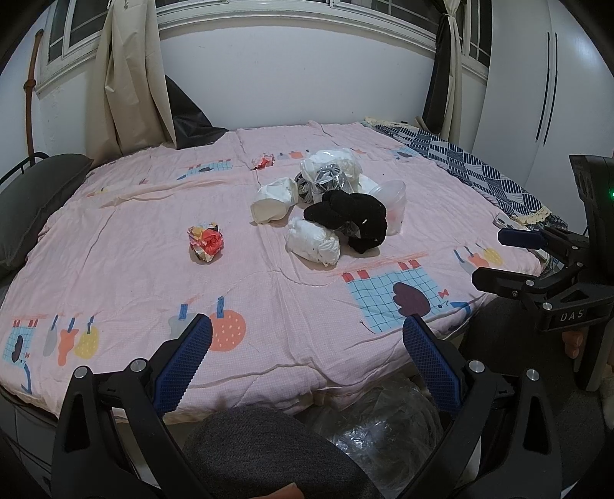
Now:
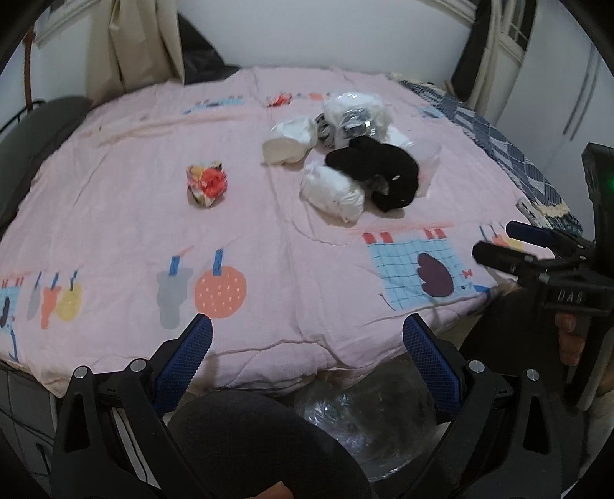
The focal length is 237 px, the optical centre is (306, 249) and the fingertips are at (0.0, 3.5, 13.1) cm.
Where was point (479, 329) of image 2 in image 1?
[469, 340]
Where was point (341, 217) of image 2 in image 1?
[322, 262]
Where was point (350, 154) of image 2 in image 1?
[323, 208]
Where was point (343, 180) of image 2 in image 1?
[319, 231]
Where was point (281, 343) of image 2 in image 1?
[277, 367]
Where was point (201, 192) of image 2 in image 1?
[201, 250]
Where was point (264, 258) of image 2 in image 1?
[259, 301]
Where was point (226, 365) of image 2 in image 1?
[231, 389]
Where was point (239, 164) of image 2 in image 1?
[232, 224]
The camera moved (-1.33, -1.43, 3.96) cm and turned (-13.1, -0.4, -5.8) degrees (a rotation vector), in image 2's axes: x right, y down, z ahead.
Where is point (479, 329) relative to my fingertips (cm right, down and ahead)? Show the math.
Same point in image 1: (469, 340)
Lens distortion: too large to triangulate
Depth ~ 21.8 cm
Right of the camera ~ 21.0 cm
Down from the camera ~ 9.7 cm
From the fingertips = (right, down, depth) - fingertips = (21.0, 9.7, 21.8) - (0.0, 3.5, 13.1) = (21.0, 6.2, 8.7) cm
Would the fingertips close on that exact spot? no
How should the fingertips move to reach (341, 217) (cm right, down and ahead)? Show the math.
Same point in image 1: (322, 262)
Lens distortion: small
Corrected for the turn = (322, 262) rotated by (13.1, 0.4, 5.8) degrees = (325, 209)
Shift in x = 325 - 341 = -16 px
Pixels from centre = 325 - 306 = 19 px
Depth = (focal length * move right - pixels from centre * move ahead) / shift = (237 * (-1.33) - 19 * 3.96) / (-16) = (-315.21 - 75.24) / (-16) = -390.45 / (-16) = 24.4 cm
Right of the camera = (x - centre x) * depth / focal length = (341 - 306) * 24.4 / 237 = 3.6 cm
Down from the camera = (y - centre y) * depth / focal length = (217 - 249) * 24.4 / 237 = -3.3 cm
From the fingertips = (right, down, depth) - fingertips = (3.6, -3.3, 24.4) - (0.0, 3.5, 13.1) = (3.6, -6.8, 11.3) cm
Would the fingertips close on that exact spot? no
